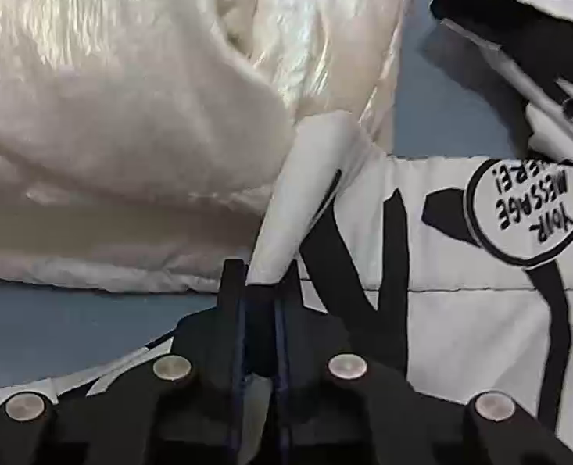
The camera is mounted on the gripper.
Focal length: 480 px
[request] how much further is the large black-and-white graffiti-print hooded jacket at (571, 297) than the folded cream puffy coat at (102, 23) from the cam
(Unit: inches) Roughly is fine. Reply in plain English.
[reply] Approximately 2 inches.
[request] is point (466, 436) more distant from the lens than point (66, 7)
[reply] no
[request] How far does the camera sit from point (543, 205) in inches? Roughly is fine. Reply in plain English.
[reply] Its depth is about 7 inches.
